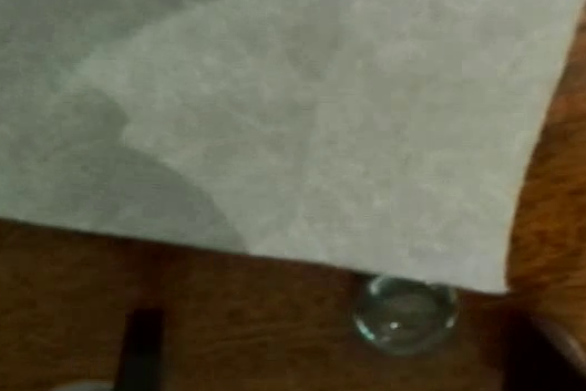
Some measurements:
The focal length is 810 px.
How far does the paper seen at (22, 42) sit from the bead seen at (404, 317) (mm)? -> ~90 millimeters
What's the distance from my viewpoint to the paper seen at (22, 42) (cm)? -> ~14.3 centimeters
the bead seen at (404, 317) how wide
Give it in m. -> ~0.021 meters
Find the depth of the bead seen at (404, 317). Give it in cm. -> ~16.2 centimeters
